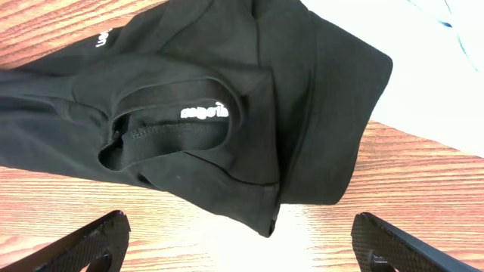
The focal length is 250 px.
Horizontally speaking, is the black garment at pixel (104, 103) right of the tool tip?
No
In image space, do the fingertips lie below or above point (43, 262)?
Above
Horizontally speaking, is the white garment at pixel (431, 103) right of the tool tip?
Yes
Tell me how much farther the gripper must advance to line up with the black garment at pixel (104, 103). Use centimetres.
14.6 cm
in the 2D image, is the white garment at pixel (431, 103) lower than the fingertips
No
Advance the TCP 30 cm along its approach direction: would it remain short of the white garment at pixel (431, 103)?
No
